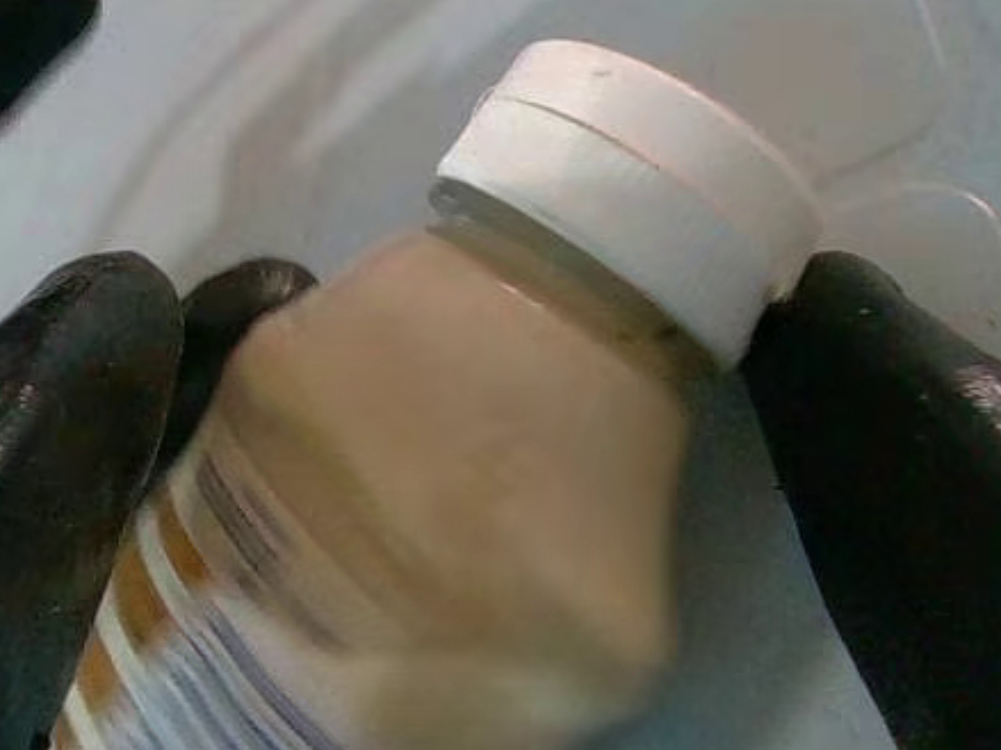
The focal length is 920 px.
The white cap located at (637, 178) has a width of 2 cm.
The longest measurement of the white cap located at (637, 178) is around 3 cm.
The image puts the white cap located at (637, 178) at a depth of 8 cm.
